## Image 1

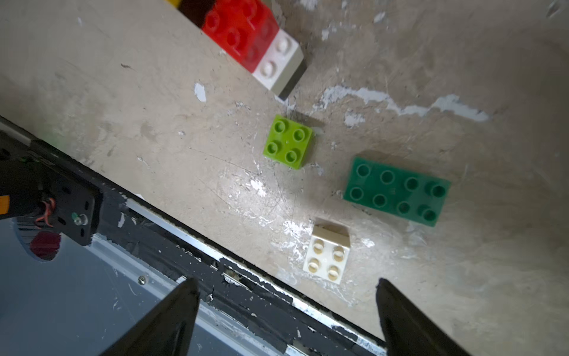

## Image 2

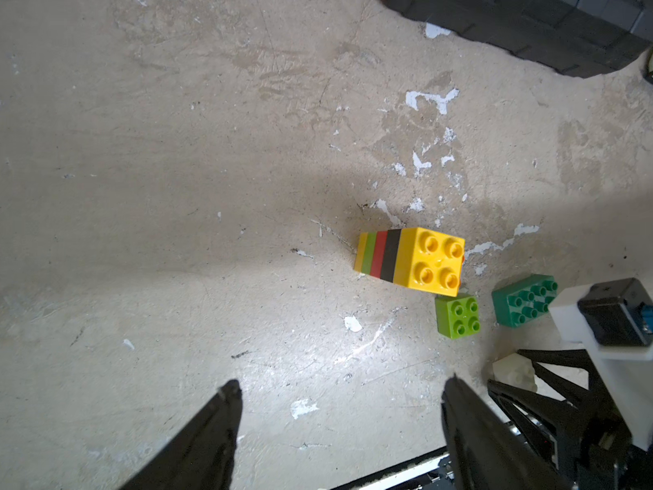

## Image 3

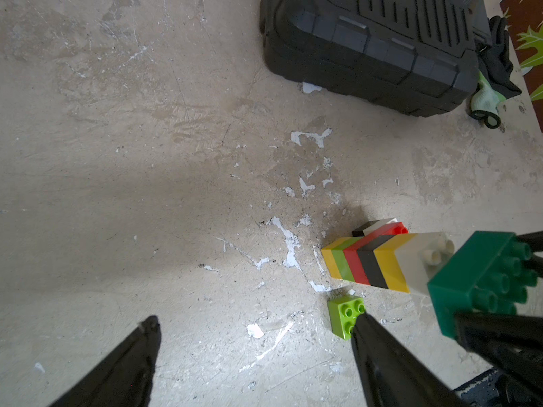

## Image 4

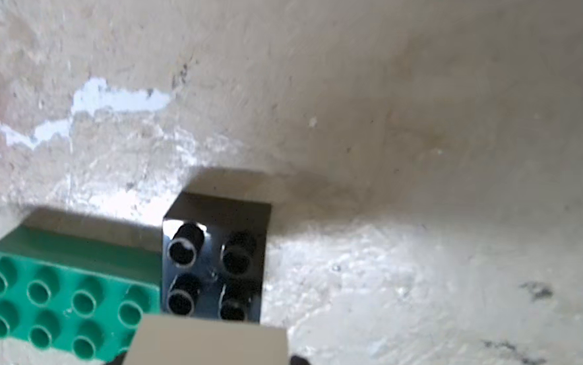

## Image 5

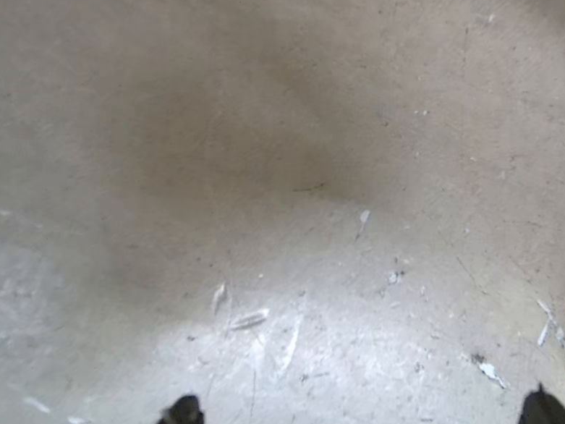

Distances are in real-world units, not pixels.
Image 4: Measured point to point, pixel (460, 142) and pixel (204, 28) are 81mm apart.
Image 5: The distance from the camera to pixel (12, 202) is 118mm.
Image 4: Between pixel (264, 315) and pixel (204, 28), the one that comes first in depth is pixel (204, 28).
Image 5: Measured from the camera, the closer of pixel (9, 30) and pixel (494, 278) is pixel (9, 30).
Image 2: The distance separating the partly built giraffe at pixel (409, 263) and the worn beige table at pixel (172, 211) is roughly 172mm.
